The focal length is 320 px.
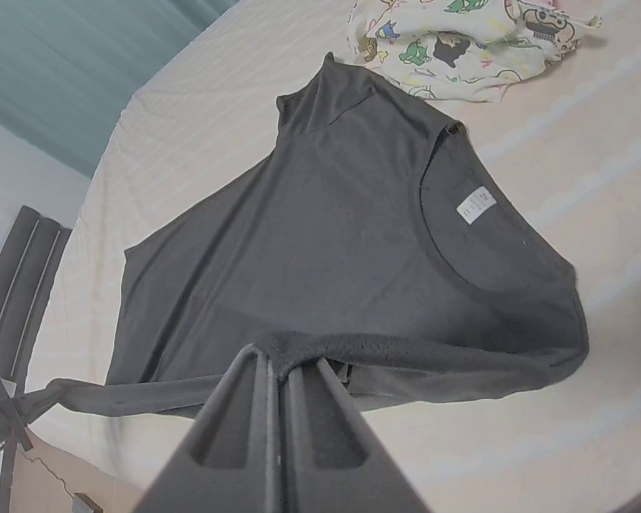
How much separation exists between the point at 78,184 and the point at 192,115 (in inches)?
87.47

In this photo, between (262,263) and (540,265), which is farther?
(262,263)

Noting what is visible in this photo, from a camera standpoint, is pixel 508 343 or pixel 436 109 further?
pixel 436 109

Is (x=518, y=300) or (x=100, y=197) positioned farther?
(x=100, y=197)

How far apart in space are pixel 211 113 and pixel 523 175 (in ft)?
2.05

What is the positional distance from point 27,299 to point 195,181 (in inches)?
81.68

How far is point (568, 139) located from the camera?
0.789ft

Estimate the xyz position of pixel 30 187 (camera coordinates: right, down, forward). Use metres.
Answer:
(-2.142, -0.397, 1.786)

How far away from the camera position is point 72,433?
49.4 cm

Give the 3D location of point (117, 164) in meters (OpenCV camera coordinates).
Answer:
(-0.686, -0.286, 0.932)

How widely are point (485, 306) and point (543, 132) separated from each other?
164 mm

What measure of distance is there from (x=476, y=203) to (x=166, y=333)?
414 mm

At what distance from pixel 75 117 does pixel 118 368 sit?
2.11 meters

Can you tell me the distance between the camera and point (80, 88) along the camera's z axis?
148.6 cm

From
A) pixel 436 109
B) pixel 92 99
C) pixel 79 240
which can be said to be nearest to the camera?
pixel 436 109

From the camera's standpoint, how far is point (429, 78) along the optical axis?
32.6 centimetres

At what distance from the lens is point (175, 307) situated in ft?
1.43

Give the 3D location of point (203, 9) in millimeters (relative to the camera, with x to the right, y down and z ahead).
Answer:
(-558, -1201, 1221)

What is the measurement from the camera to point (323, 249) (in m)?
0.35

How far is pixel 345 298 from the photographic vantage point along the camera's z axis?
313mm

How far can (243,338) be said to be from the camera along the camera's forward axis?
1.168 ft

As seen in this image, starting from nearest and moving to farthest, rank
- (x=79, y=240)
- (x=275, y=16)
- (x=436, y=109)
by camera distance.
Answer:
(x=436, y=109) → (x=275, y=16) → (x=79, y=240)

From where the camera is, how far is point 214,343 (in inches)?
14.93
